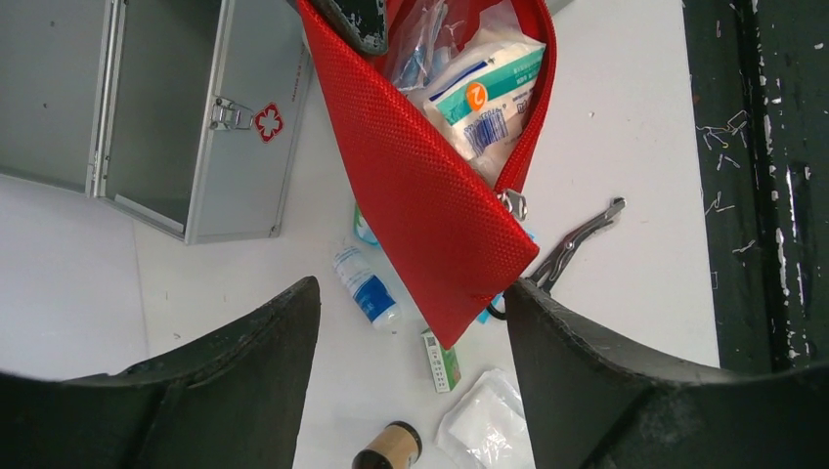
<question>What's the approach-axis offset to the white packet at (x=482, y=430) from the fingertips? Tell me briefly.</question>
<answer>About 2.5 cm.</answer>
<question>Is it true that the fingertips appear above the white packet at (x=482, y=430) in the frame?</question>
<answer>Yes.</answer>
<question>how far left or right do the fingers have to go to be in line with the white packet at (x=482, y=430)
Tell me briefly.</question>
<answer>Roughly 6.1 cm right for the white packet at (x=482, y=430).</answer>
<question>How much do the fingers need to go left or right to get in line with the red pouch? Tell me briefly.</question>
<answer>Best guess: 1.4 cm right.</answer>
